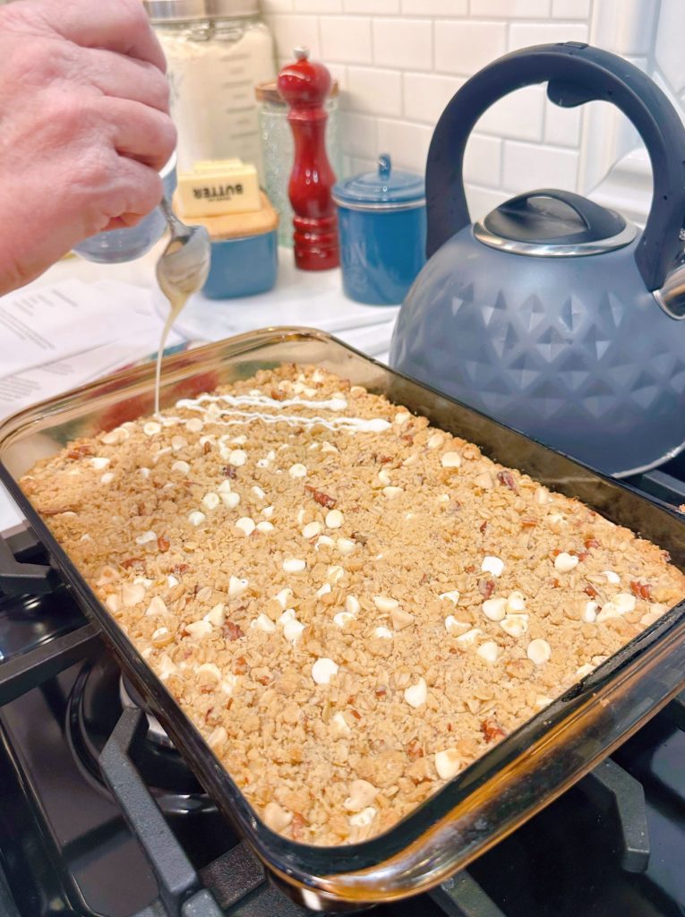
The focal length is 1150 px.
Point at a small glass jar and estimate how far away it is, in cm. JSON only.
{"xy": [286, 149], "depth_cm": 113.7}
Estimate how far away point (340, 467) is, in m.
0.759
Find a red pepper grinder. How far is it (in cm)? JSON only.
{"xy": [311, 163], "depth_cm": 108.2}
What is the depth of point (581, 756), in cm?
56.5
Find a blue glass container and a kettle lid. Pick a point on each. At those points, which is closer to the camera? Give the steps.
Blue glass container: pixel (381, 233), depth ≈ 100.1 cm
Kettle lid: pixel (554, 225), depth ≈ 74.0 cm
Compare the depths: 74.0 < 100.1
Answer: kettle lid
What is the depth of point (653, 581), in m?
0.659
